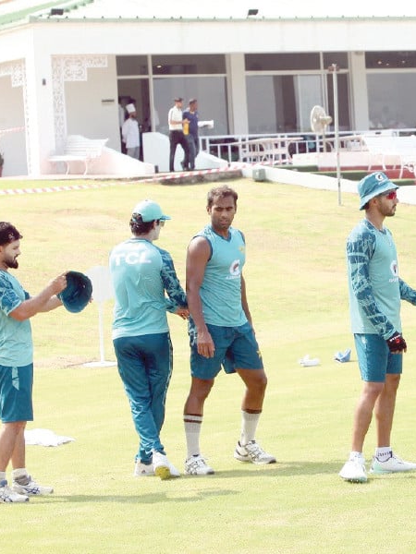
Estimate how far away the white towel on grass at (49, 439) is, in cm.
1096.9
